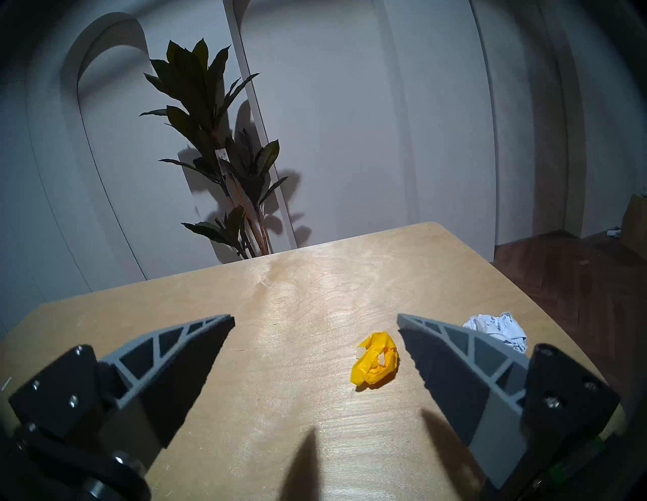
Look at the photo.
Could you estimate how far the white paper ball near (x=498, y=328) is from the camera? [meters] 0.186 m
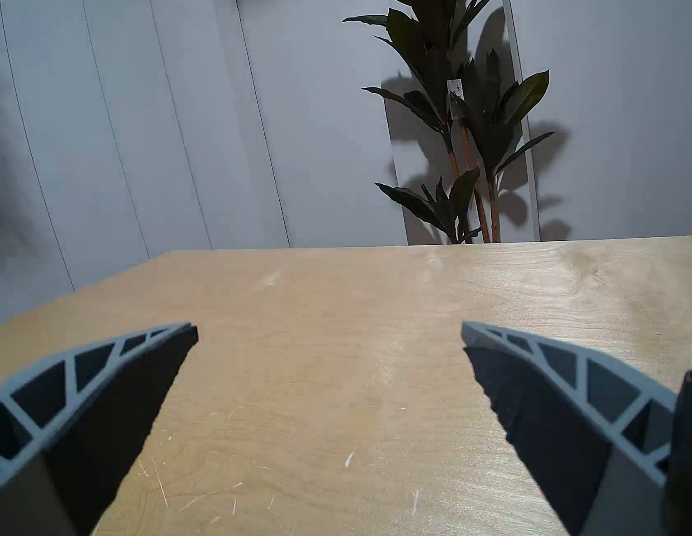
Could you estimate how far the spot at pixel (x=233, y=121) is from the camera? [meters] 1.917 m
